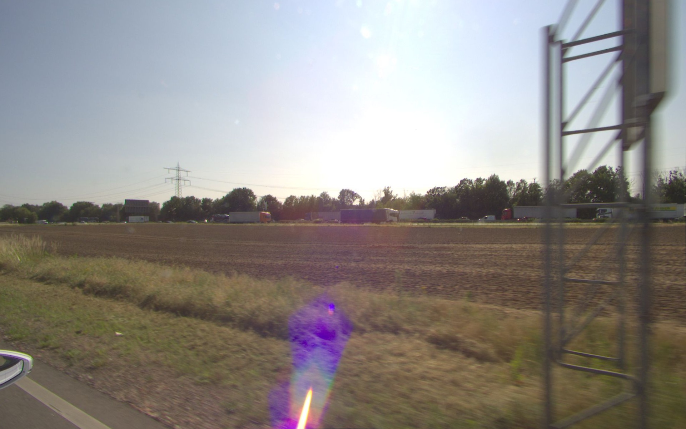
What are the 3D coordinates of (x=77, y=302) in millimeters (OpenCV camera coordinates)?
(-5313, 1574, 7001)

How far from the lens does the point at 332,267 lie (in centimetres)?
1345

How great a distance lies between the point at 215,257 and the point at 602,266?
1758 centimetres

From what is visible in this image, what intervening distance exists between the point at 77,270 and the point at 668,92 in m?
12.2

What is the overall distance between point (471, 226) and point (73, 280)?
70.6m

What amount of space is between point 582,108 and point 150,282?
26.8 ft

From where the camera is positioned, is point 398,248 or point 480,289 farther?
point 398,248

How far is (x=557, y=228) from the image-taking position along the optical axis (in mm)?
2284

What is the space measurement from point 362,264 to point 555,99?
12.1 metres

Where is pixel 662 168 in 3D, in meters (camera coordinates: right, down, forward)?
(1.85, -0.29, 2.03)

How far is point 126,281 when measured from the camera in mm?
7904

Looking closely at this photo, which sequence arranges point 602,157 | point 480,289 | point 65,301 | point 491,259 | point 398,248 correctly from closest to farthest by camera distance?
point 602,157 < point 65,301 < point 480,289 < point 491,259 < point 398,248

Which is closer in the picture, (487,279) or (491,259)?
(487,279)

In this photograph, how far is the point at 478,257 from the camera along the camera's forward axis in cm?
1534

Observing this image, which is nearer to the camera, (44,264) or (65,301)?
(65,301)

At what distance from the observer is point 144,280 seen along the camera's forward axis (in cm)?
778

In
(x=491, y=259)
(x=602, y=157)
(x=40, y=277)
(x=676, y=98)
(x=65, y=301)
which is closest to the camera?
(x=676, y=98)

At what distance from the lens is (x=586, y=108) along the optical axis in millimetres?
3504

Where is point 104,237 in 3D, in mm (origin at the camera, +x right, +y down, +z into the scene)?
(-27508, 1829, 40384)

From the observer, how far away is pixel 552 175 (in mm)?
2255

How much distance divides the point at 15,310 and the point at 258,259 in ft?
38.9

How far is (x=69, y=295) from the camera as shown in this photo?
7.52 metres

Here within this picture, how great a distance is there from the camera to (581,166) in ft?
7.30
